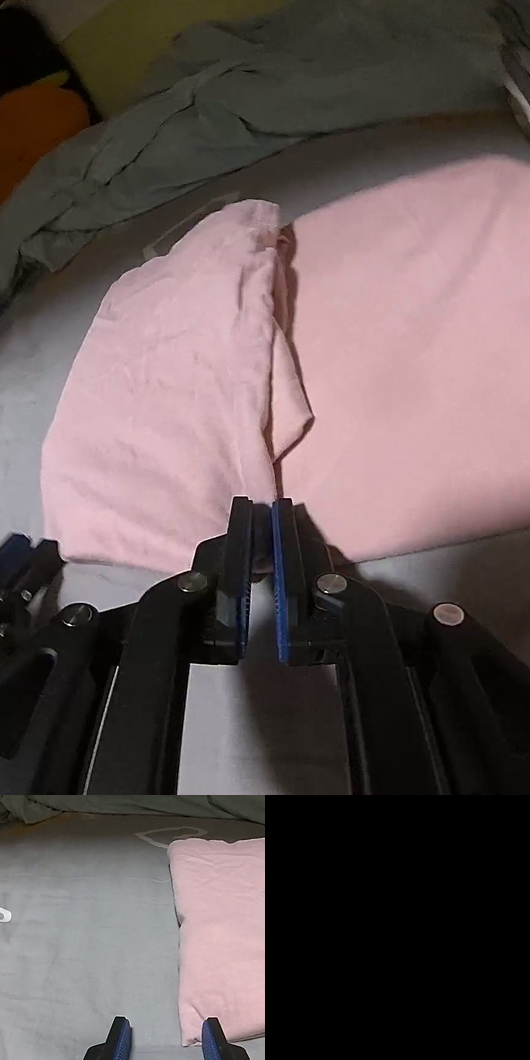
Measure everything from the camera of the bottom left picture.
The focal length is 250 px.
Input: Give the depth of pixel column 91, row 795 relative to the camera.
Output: About 53.5 cm
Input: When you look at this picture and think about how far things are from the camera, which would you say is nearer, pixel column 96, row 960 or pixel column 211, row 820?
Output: Pixel column 96, row 960
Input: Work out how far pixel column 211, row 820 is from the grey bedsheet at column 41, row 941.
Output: About 43.3 cm
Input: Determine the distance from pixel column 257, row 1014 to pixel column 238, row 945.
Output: About 4.3 cm
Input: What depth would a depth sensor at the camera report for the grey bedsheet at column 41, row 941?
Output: About 16.7 cm
